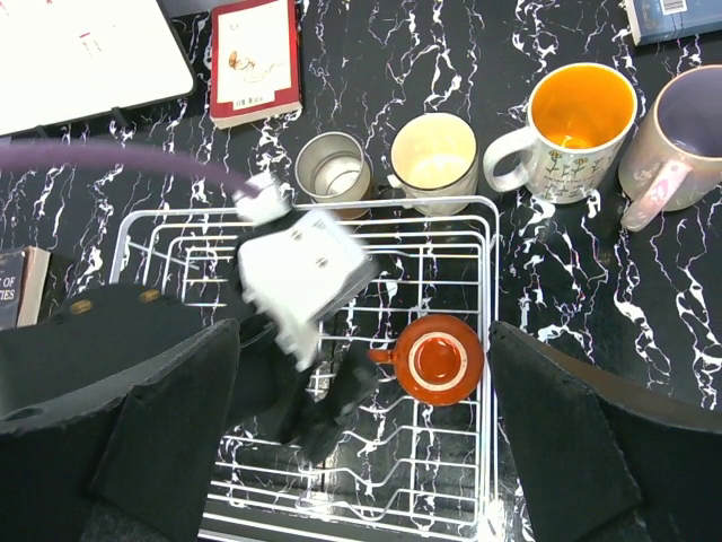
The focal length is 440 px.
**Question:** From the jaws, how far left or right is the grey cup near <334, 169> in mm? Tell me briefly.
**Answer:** Looks like 34 millimeters left.

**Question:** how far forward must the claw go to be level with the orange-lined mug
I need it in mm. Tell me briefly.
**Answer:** Around 323 millimeters forward.

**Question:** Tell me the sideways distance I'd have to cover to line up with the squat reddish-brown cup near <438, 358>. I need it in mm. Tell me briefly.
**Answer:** 65 millimeters right, roughly.

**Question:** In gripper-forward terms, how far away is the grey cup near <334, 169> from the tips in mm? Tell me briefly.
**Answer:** Roughly 356 millimeters ahead of the tips.

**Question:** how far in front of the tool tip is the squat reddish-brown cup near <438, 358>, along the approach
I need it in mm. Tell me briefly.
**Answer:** 110 millimeters from the fingertips.

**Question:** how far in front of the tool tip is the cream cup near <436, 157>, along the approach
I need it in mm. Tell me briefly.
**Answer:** Looks like 357 millimeters.

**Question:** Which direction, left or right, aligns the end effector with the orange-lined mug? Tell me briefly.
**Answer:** For the orange-lined mug, it's right.

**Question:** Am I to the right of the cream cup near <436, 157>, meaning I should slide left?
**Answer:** No.

